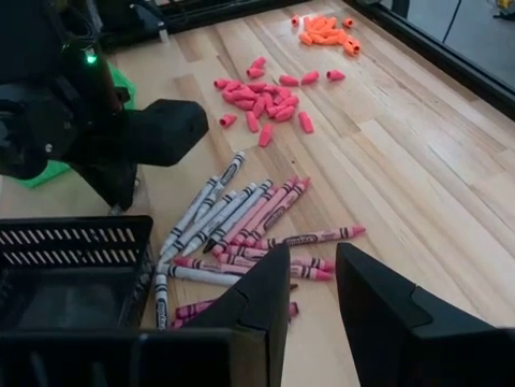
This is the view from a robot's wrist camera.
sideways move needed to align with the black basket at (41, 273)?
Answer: left: 8.3 inches
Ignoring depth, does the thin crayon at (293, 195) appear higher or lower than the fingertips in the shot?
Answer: higher
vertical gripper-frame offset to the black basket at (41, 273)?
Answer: down: 4.1 inches
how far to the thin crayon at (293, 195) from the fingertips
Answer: 8.4 inches
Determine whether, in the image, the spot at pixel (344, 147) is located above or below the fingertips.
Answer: above
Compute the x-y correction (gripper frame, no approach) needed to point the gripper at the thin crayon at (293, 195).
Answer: left: 0.1 inches, then down: 2.2 inches
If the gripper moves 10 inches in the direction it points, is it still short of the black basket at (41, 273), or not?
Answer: no
